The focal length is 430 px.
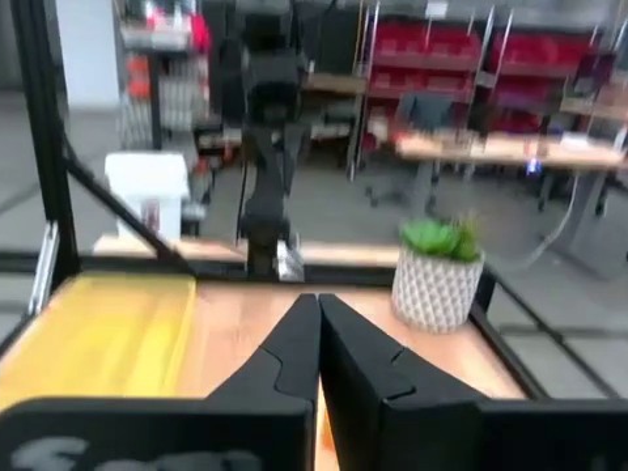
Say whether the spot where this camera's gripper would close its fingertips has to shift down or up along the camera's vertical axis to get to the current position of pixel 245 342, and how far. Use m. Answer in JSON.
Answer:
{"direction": "down", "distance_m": 0.141}

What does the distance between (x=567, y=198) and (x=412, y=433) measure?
4.386 metres

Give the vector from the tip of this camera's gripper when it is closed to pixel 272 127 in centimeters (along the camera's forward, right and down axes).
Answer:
(34.1, -4.5, -13.4)

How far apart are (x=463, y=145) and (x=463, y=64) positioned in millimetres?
2029

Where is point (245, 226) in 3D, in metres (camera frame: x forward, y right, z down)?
(0.733, -0.121, -0.015)

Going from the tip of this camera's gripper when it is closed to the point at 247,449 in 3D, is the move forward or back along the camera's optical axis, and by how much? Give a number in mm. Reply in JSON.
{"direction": "back", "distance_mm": 74}

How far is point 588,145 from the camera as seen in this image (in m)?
2.874

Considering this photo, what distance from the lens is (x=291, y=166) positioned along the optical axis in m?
0.455

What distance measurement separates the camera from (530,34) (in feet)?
13.619

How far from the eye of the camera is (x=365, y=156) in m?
4.164

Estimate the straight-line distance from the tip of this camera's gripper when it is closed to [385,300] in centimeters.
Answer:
69.2

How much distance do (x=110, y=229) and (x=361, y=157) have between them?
249.9 centimetres

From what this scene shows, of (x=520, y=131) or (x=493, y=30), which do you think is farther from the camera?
(x=493, y=30)

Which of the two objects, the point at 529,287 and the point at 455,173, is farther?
the point at 455,173

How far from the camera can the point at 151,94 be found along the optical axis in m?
2.415

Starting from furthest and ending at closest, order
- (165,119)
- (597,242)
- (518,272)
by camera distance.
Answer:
1. (597,242)
2. (518,272)
3. (165,119)

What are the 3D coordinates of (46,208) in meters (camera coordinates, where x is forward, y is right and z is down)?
(0.683, -0.458, -0.046)

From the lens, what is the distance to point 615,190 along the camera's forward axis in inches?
129.07

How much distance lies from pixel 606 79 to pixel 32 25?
13.331 feet

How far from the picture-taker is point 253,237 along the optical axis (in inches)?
29.43

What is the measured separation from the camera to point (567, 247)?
127.29 inches

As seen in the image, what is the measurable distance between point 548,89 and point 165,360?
4.454 meters

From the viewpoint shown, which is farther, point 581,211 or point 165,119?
point 581,211

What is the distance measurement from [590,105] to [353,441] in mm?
3956

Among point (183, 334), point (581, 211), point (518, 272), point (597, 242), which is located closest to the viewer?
point (183, 334)

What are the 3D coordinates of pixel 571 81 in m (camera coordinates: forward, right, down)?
(3.689, 2.103, -1.266)

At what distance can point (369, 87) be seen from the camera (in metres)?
4.117
